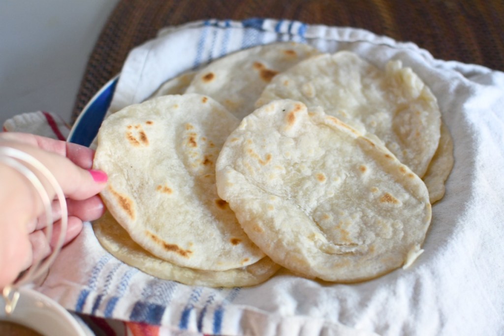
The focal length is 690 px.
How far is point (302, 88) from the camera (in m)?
0.57
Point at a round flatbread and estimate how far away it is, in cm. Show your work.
Pixel: (321, 195)
Edges: (226, 140), (420, 249)
Apparent span = √((420 - 226)² + (249 - 140)²) = 223 px
Physical span ≈ 15.6 cm
Distance = focal length · physical span / apparent span = 690 · 15.6 / 223 = 48.3 cm
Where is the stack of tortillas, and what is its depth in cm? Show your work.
Pixel: (274, 168)
Edges: (103, 191), (451, 148)
Apparent span = √((451 - 103)² + (191 - 148)²) = 351 px
Physical span ≈ 25.1 cm
Distance = focal length · physical span / apparent span = 690 · 25.1 / 351 = 49.3 cm
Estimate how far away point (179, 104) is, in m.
0.53
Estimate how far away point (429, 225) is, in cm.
48.0
